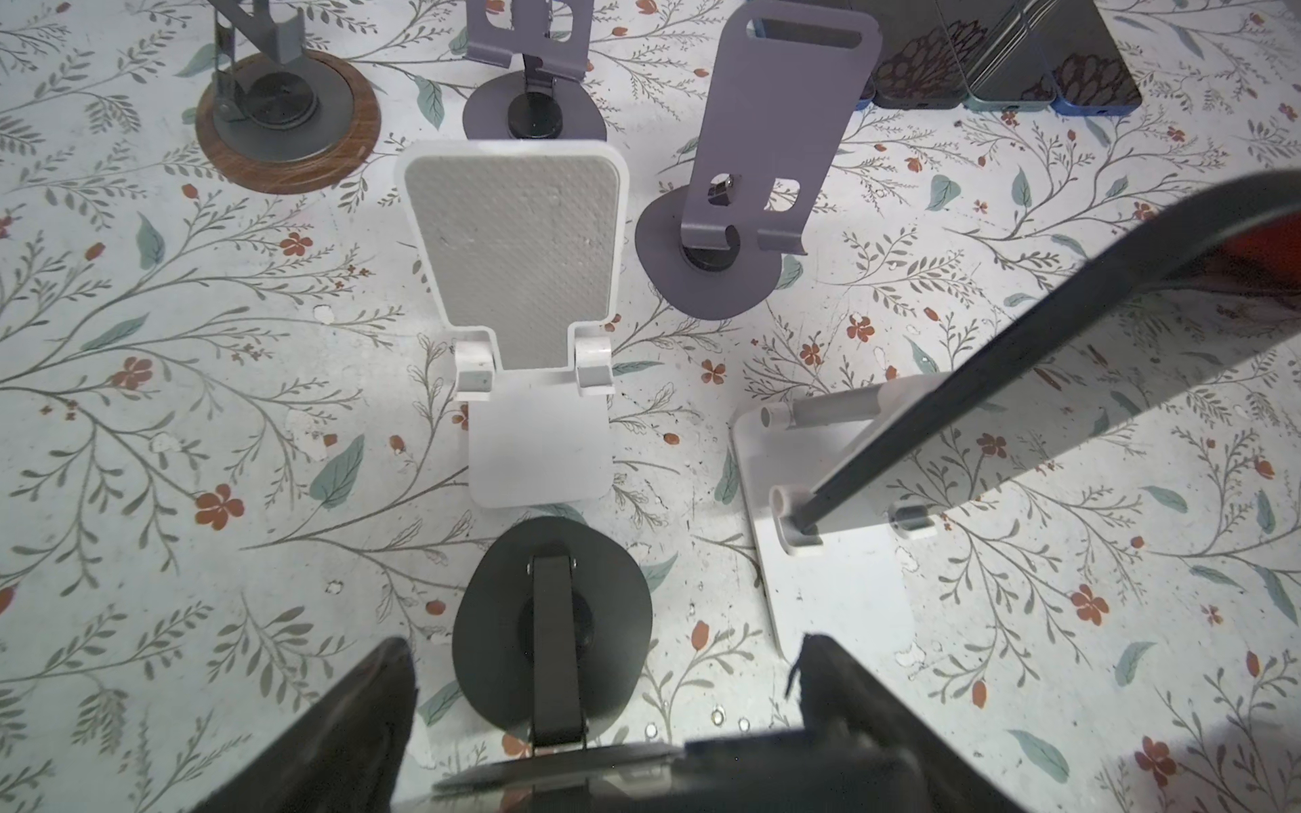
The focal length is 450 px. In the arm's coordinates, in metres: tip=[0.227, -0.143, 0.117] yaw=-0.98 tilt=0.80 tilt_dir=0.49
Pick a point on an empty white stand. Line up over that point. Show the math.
Empty white stand: at (513, 259)
Spot straight below the gripper: (582, 614)
Offset right in the image: about -0.028 m
Offset up in the image: about 0.108 m
Image right, in the arm's axes = (cos(yaw), sin(yaw)) = (cos(-0.98), sin(-0.98)) = (0.557, -0.830)
Image up, in the arm's axes = (-sin(yaw), cos(yaw)) = (0.830, 0.557)
Move = offset right * image right + offset up * image up = -0.028 * (0.557, -0.830) + 0.108 * (0.830, 0.557) = (0.074, 0.083) m
Target = tip + move = (0.227, -0.143) + (0.074, 0.083) = (0.301, -0.060) m
Length of the move = sqrt(0.074^2 + 0.083^2) = 0.111 m
Lined up already (within 0.02 m)? 0.111 >= 0.02, so no
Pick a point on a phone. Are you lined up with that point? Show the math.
Phone: at (1056, 337)
Spot straight below the gripper: (582, 614)
Offset right in the image: about 0.081 m
Offset up in the image: about 0.056 m
Image right, in the arm's axes = (cos(yaw), sin(yaw)) = (cos(-0.98), sin(-0.98)) = (0.557, -0.830)
Image up, in the arm's axes = (-sin(yaw), cos(yaw)) = (0.830, 0.557)
Move = offset right * image right + offset up * image up = 0.081 * (0.557, -0.830) + 0.056 * (0.830, 0.557) = (0.092, -0.036) m
Target = tip + move = (0.227, -0.143) + (0.092, -0.036) = (0.319, -0.179) m
Length of the move = sqrt(0.092^2 + (-0.036)^2) = 0.099 m
Lined up (within 0.02 m)? 0.099 >= 0.02, so no
